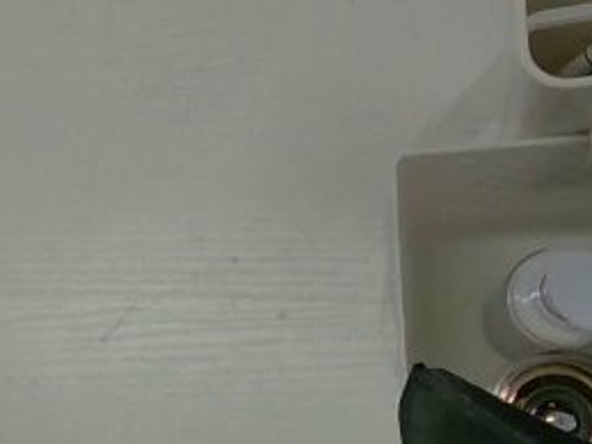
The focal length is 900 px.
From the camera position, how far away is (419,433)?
14.2cm

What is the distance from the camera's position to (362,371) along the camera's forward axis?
35.0cm

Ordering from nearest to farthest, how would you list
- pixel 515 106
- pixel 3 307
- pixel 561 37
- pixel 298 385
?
pixel 515 106 < pixel 561 37 < pixel 298 385 < pixel 3 307

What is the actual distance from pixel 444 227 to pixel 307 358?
0.071 m

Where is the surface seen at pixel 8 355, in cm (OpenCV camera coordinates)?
(-12.3, 5.7, 37.0)

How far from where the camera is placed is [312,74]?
0.376 m

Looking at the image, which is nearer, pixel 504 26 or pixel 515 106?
pixel 515 106

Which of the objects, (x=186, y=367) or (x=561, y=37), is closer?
(x=561, y=37)

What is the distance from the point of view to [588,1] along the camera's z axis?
0.269 metres

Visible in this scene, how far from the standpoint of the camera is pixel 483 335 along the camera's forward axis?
346mm

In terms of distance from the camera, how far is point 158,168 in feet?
1.238

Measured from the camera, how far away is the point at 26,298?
37.4 centimetres

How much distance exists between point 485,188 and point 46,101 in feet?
0.642

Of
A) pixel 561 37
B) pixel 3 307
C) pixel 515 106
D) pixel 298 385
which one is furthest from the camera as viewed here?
pixel 3 307

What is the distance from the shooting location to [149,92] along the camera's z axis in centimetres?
38.4

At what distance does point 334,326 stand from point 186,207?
7.8 cm

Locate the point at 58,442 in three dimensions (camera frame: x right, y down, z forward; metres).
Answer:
(-0.098, 0.092, 0.360)

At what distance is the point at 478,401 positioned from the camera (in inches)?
4.92

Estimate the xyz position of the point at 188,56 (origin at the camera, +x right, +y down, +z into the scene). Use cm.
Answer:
(-4.6, -7.1, 38.5)

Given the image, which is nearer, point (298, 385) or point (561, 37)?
point (561, 37)

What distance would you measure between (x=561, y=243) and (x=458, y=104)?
6.5 centimetres

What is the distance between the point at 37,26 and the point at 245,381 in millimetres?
185

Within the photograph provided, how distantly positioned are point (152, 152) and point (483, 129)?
13.2 cm
